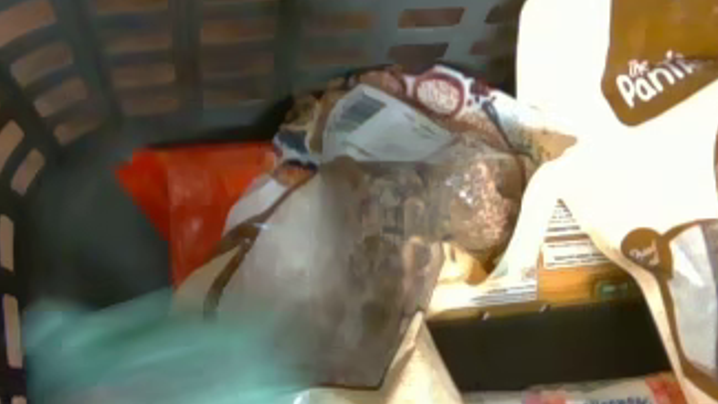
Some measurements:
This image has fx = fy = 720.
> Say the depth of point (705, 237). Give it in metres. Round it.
around 0.27 metres
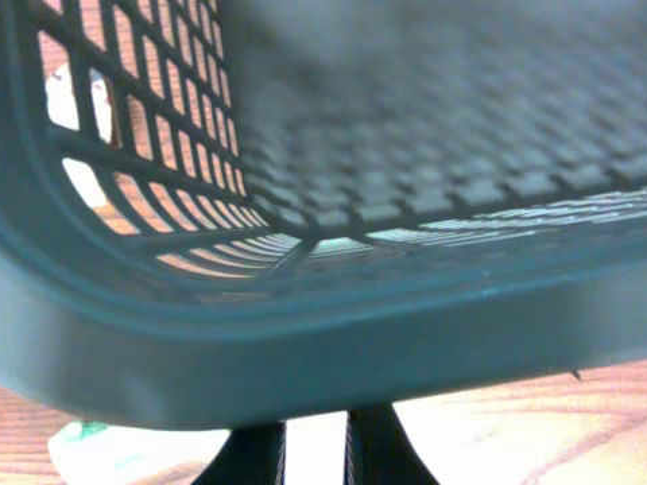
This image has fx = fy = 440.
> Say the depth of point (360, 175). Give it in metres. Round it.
around 0.32 metres
